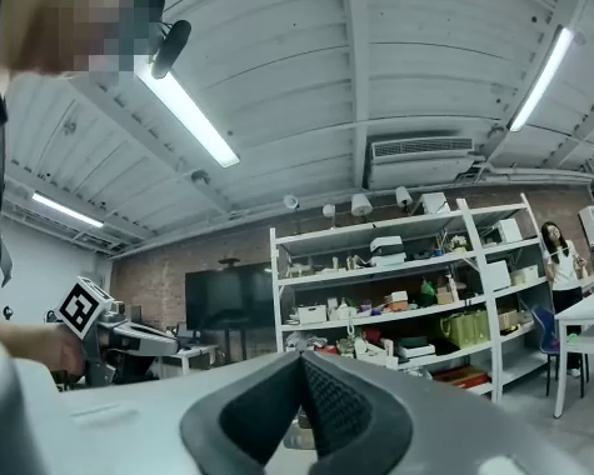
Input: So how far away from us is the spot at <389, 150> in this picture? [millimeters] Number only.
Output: 1771
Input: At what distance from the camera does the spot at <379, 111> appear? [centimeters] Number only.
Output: 162.5
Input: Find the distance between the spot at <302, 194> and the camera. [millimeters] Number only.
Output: 2853
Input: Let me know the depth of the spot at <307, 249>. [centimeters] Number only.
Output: 215.9
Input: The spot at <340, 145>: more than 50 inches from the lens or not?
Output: Yes
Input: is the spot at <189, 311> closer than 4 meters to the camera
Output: Yes
